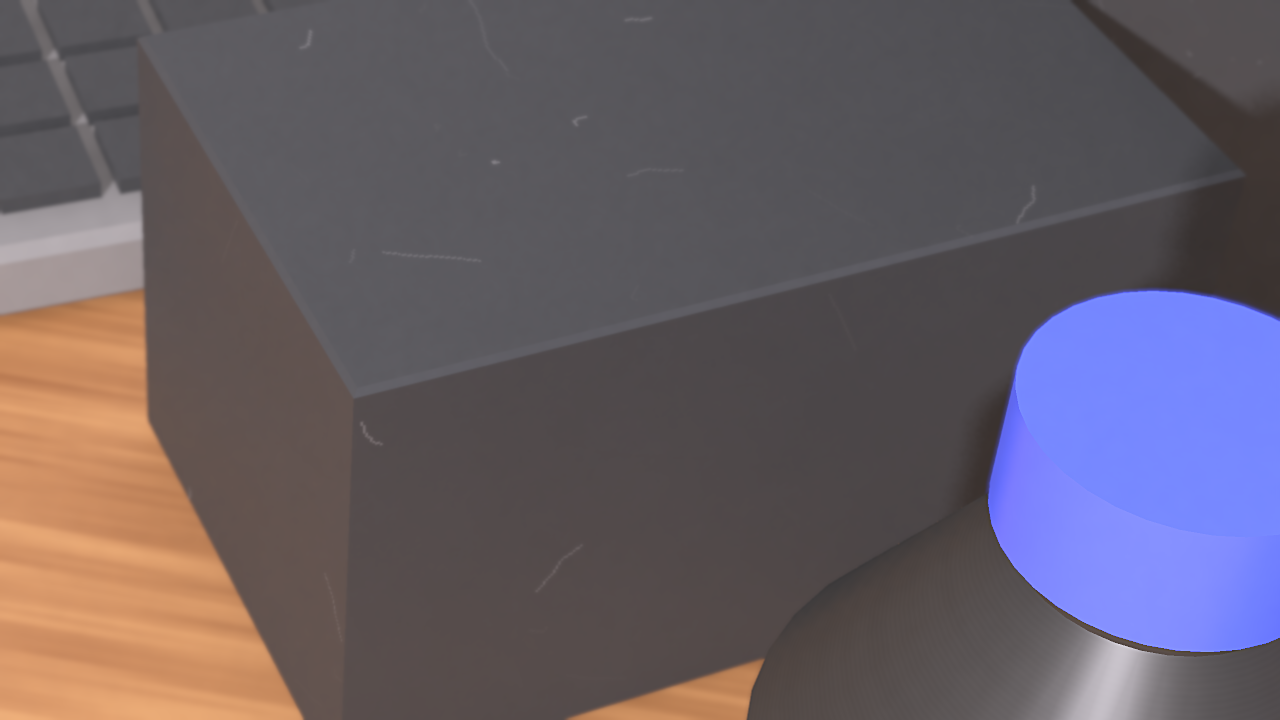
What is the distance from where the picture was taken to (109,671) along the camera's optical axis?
398 mm

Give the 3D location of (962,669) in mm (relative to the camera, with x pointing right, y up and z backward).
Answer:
(27, -26, -241)

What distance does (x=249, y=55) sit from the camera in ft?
1.273

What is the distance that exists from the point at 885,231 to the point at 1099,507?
0.150 meters

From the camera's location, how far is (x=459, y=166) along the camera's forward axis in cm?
37.4

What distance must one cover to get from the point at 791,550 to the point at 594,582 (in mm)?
31

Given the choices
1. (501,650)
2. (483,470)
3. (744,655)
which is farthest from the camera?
(744,655)

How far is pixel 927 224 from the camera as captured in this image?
37.3cm

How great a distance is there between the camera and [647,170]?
0.377m

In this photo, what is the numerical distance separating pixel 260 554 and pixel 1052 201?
11.8cm

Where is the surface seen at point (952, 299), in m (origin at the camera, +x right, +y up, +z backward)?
(0.041, 0.008, -0.378)

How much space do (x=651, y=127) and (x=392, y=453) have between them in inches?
2.54

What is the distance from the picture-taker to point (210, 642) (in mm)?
404

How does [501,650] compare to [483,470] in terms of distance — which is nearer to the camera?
[483,470]

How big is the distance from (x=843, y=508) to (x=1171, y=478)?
0.560ft

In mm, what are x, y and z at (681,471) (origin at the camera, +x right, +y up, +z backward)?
(5, -15, -375)

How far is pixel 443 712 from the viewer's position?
0.384 metres

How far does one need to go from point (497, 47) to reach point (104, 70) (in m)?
0.107

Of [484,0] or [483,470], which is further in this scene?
[484,0]

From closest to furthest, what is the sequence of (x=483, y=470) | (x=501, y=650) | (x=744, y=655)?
(x=483, y=470) < (x=501, y=650) < (x=744, y=655)

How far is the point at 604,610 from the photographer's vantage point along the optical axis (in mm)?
386

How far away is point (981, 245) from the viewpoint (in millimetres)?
373
